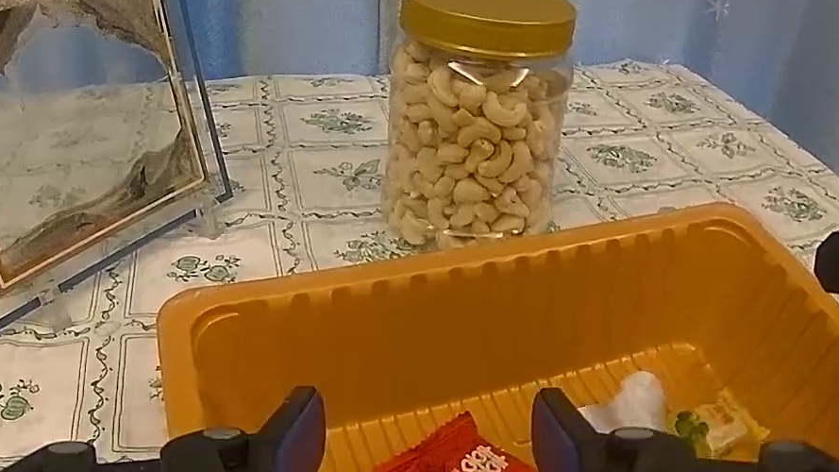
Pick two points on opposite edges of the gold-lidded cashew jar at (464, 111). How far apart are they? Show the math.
True size ≈ 9.4 cm
Edge pixels: (389, 107), (563, 117)
Apparent size = √((563 - 389)² + (117 - 107)²) = 174 px
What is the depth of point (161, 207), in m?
0.369
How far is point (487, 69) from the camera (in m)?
0.343
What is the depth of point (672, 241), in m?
0.311
